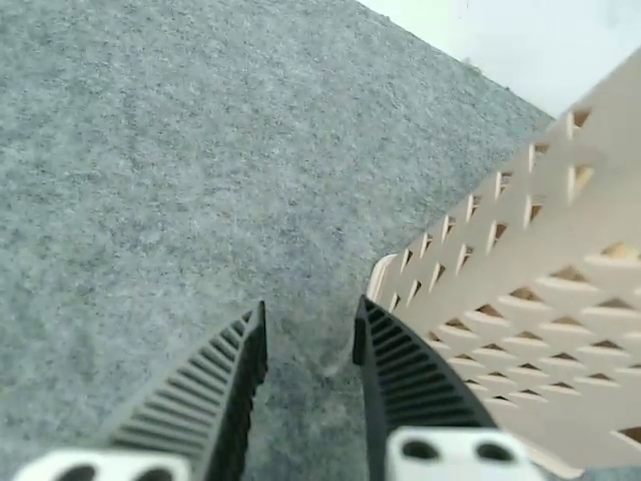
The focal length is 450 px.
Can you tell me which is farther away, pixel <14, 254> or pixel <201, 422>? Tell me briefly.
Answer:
Pixel <14, 254> lies farther out.
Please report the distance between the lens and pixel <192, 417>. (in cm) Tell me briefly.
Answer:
Looks like 8.7 cm.
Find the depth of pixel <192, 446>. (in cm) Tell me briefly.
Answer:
Looks like 8.0 cm.
